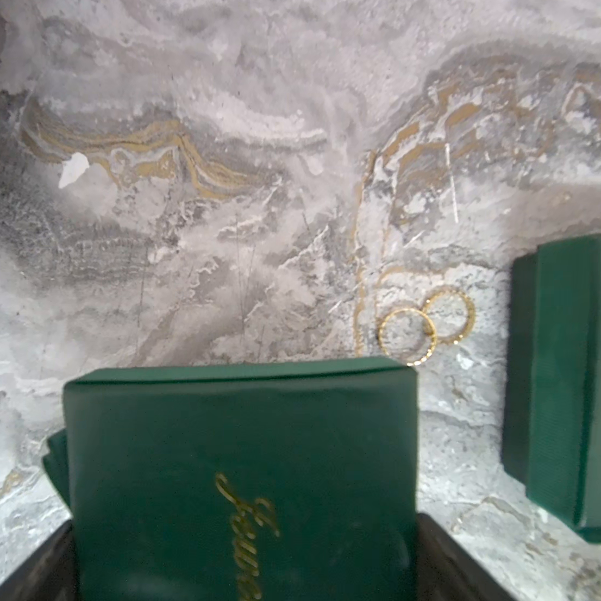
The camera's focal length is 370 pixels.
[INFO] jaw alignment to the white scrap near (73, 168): 6 cm to the left; 8 cm up.
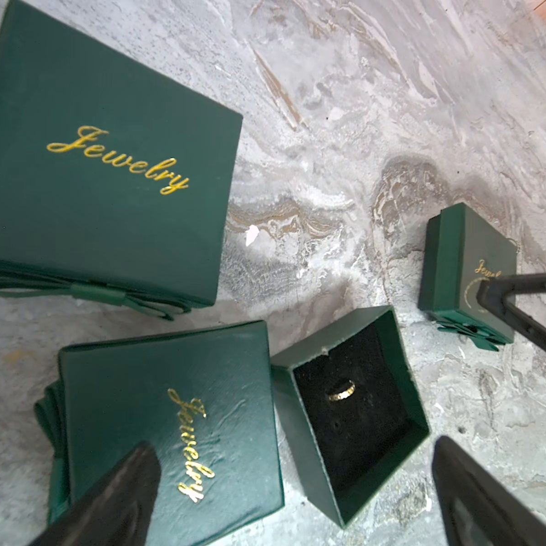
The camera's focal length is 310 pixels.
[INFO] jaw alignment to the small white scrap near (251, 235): 3 cm to the left; 3 cm up.
